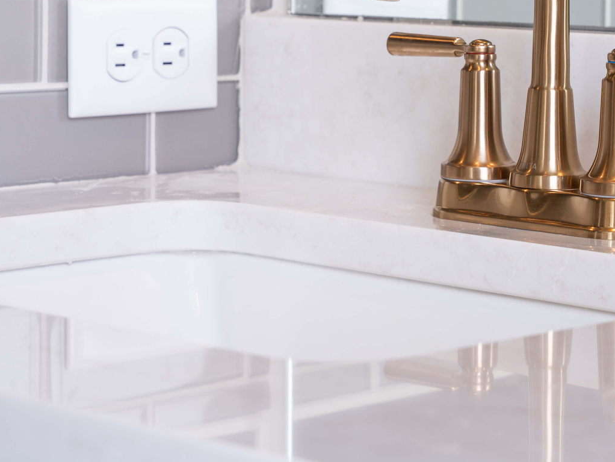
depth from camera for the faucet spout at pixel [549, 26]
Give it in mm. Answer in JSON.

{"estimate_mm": 1079}

